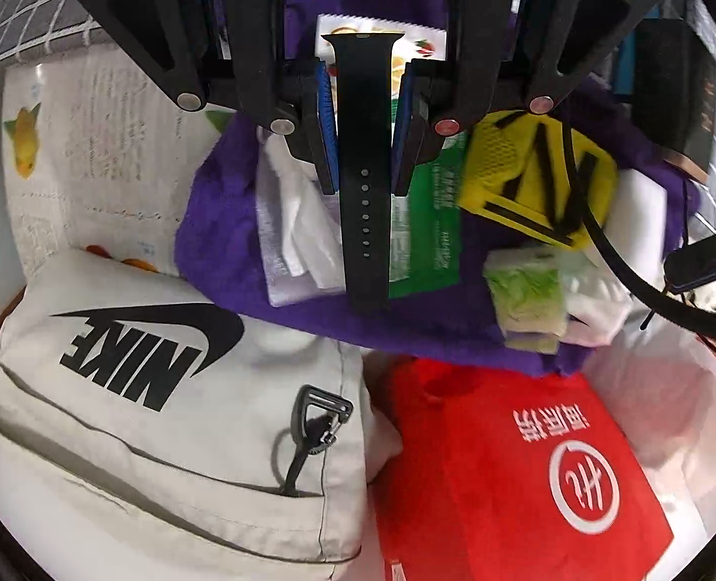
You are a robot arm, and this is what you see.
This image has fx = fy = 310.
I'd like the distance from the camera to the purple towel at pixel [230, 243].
Maybe 15.3 cm.
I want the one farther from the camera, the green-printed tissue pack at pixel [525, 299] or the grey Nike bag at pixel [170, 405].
The green-printed tissue pack sits farther back.
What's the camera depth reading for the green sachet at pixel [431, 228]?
Roughly 17.7 cm from the viewpoint.
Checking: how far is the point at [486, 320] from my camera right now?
I'd estimate 23.2 cm.
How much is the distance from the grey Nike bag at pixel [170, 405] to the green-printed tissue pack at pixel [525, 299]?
I'd say 22.2 cm.
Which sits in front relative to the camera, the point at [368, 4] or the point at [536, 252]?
The point at [368, 4] is closest.
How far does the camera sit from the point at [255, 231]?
Somewhere near 15.5 cm.
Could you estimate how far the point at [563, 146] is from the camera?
It's about 13.7 cm away.
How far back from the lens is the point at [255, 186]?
The depth is 14.2 cm.
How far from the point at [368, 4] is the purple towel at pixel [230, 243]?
approx 14.2 cm
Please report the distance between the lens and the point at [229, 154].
It's roughly 12.5 cm from the lens.
